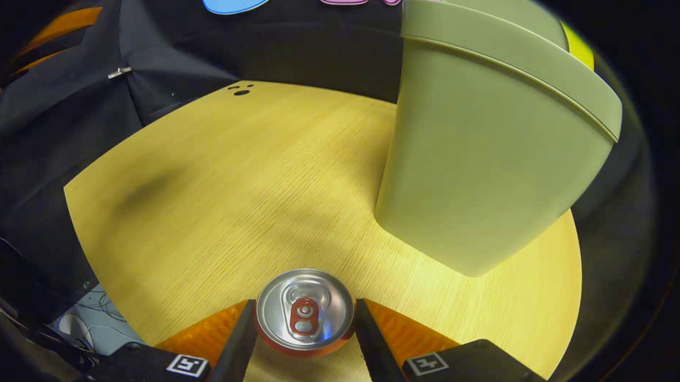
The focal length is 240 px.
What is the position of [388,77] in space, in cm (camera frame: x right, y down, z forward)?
(13.3, -32.6, 52.1)

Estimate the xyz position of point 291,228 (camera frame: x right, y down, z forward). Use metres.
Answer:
(-0.058, 0.052, 0.275)

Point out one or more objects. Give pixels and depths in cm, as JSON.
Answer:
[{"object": "pop can", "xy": [304, 313], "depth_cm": 10.4}, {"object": "wooden desktop", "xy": [246, 178], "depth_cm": 33.8}, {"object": "green garbage bin", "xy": [485, 156], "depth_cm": 15.2}]

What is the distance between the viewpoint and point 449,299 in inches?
8.45

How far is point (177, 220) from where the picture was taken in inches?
10.41

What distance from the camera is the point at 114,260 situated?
19.5cm

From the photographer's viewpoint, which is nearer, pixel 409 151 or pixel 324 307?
pixel 324 307

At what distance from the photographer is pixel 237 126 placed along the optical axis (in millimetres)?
467

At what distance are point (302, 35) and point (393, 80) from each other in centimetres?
26.8

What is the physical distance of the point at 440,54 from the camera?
0.123 meters

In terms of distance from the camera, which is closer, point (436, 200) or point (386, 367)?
point (386, 367)

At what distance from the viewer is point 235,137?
431mm

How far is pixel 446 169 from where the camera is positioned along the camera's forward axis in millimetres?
181

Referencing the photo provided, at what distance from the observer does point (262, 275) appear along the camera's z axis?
0.222m

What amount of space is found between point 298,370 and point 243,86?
862 millimetres

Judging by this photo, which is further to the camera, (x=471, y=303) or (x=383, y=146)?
(x=383, y=146)

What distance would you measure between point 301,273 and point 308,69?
0.663 meters

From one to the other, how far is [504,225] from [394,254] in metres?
0.133
